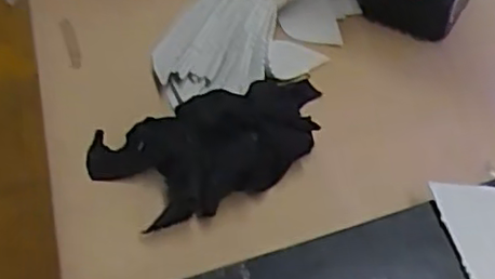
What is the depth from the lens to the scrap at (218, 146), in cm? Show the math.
Opposite edges: (89, 174), (322, 93)
Real span parallel to the image plane ~ 16.4 cm
Span in the image = sqrt((322 - 89)**2 + (174 - 93)**2) = 247 px
Focal length ~ 720 px
Distance from the camera = focal length * real span / span in the image = 720 * 16.4 / 247 = 47.8 cm
